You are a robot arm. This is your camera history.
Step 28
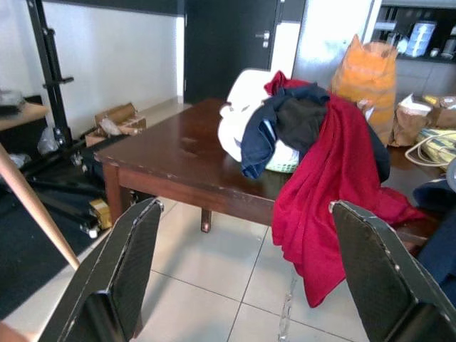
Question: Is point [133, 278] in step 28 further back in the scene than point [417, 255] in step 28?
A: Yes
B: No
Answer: B

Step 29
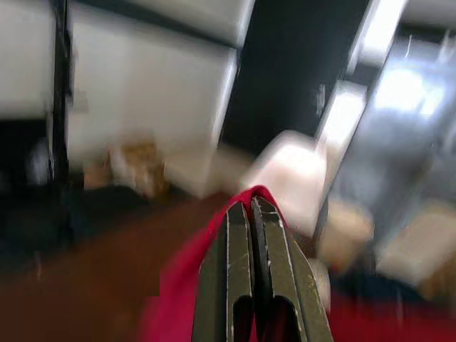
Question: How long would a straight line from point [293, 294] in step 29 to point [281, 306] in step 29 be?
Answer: 0.4 cm

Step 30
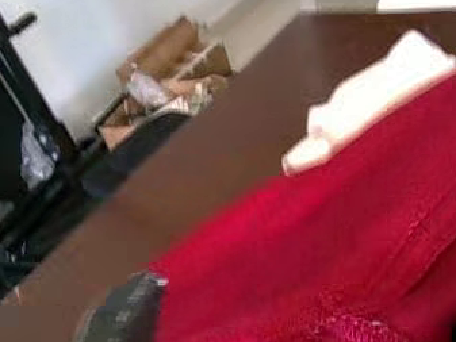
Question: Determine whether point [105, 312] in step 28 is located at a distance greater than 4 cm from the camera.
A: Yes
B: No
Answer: A

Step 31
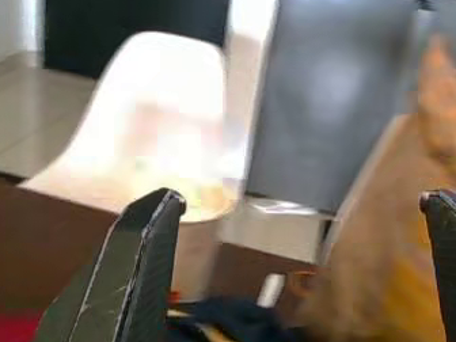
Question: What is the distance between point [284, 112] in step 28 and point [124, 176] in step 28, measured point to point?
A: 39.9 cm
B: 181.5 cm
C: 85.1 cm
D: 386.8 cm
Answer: A

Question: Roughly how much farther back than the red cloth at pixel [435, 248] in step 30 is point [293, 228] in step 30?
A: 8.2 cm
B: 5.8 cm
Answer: B

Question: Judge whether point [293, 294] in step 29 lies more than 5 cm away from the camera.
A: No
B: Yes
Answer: B

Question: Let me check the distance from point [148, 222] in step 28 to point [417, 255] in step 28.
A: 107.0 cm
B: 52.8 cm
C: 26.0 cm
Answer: B

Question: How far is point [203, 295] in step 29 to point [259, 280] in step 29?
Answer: 1.5 cm

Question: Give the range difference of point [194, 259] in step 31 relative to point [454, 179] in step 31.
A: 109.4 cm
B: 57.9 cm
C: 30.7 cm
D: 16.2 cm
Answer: D

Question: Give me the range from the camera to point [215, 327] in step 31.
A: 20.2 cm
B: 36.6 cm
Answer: B

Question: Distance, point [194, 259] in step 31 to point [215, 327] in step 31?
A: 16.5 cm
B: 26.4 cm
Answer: A

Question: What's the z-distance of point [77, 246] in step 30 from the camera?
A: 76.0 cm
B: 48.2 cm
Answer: B

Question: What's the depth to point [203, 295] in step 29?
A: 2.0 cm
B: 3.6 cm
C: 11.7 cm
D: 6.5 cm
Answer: D

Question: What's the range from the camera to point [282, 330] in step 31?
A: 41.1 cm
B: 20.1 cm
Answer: A

